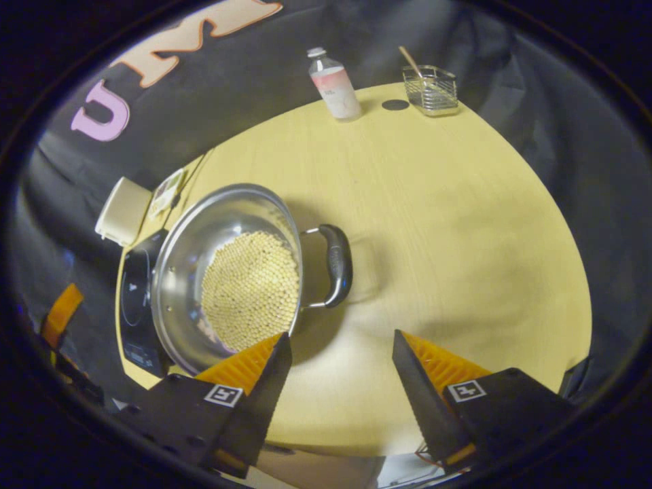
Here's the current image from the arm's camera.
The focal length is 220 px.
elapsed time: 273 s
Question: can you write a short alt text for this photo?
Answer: a robot gripper reaches over a wooden table holding a steel pot of small yellowish beads or beans.

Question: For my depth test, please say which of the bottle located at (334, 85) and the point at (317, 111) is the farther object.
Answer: point at (317, 111)

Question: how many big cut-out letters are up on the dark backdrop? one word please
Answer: two

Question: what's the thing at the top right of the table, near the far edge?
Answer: a small wire basket

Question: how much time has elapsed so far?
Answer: 273 seconds have elapsed so far.

